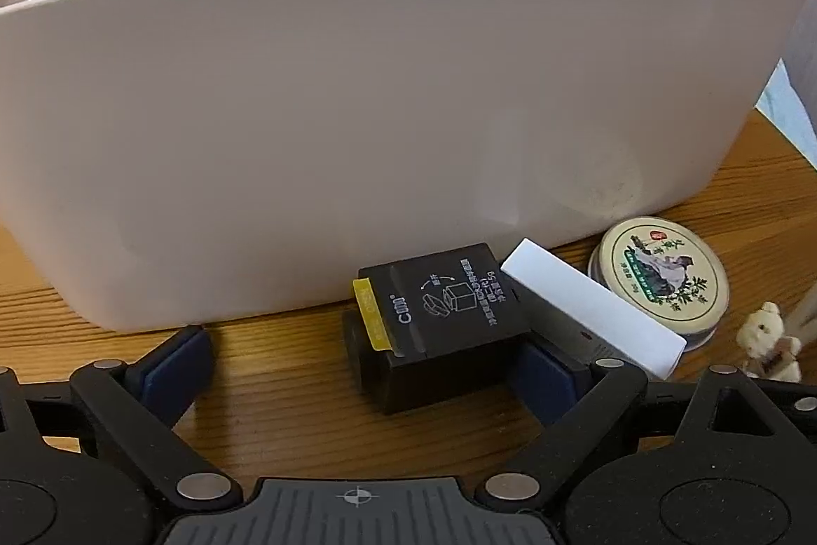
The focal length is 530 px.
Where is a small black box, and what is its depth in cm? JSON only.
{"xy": [436, 327], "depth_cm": 13.2}
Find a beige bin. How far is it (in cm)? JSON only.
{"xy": [276, 71], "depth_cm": 9.0}
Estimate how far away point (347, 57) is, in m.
0.091
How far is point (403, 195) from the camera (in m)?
0.127
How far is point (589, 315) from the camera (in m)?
0.135
